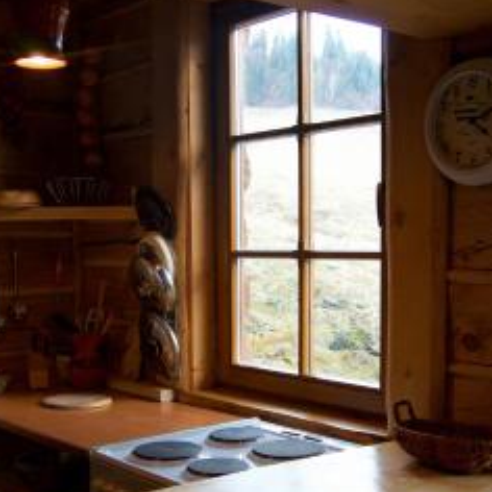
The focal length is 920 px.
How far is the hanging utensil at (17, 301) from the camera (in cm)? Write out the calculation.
Edge pixels: (18, 251), (18, 322)
True span ≈ 26.5 cm
Span in pixels = 322 − 251 = 71 px
Depth = focal length × true span ÷ span in pixels = 920 × 26.5 ÷ 71 = 343.4 cm
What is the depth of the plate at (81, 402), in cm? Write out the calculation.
Edge pixels: (40, 401), (112, 401)
True span ≈ 23.2 cm
Span in pixels = 112 − 40 = 72 px
Depth = focal length × true span ÷ span in pixels = 920 × 23.2 ÷ 72 = 296.4 cm
